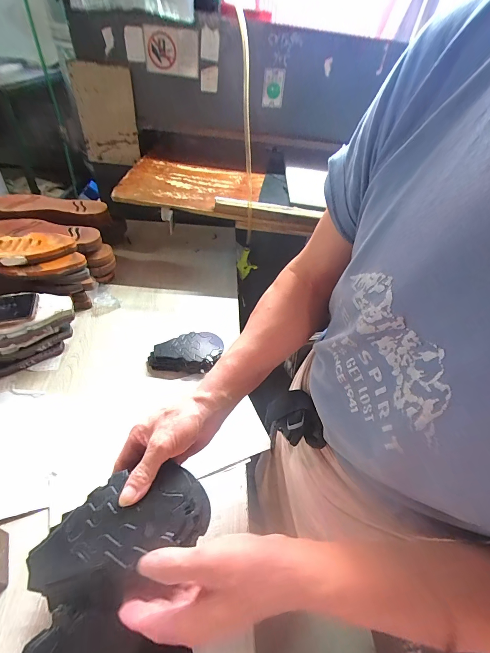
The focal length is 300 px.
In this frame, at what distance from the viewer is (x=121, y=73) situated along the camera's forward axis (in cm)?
90.0

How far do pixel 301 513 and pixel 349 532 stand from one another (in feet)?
0.332

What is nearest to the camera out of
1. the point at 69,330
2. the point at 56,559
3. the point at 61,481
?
the point at 56,559

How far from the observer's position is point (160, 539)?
286 millimetres

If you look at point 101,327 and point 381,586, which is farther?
point 101,327

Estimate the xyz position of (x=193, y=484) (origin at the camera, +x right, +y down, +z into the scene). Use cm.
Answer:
(-5.9, 18.0, 33.9)

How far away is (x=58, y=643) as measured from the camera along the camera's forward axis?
0.261 metres

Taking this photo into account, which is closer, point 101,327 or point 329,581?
point 329,581

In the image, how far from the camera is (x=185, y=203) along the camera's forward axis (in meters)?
0.811

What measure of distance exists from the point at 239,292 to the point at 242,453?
588 mm

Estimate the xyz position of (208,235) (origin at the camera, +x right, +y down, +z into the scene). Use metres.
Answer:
(-0.132, -0.325, 1.071)

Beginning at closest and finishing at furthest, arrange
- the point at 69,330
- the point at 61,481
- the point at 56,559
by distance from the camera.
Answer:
the point at 56,559 → the point at 61,481 → the point at 69,330

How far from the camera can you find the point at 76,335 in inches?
27.04

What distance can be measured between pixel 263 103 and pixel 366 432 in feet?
3.347

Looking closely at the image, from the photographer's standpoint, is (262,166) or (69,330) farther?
(262,166)

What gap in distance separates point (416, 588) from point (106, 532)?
0.271 m

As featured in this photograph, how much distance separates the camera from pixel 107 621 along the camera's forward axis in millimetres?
273

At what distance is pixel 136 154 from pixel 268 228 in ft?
1.984

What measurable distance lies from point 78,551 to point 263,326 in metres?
0.292

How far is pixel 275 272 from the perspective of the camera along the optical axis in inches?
39.61

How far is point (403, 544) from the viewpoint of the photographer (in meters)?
0.266

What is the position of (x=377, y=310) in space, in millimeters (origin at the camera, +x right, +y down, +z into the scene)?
(99, -12, 224)

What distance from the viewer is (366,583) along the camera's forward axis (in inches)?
9.24
